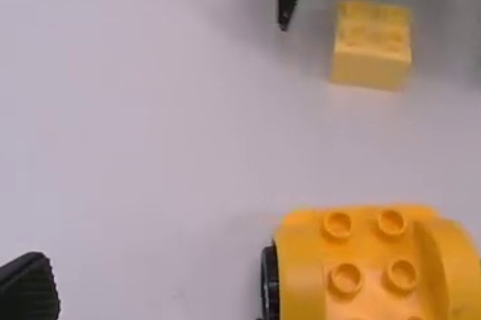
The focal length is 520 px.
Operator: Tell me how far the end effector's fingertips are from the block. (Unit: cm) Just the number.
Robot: 13.3
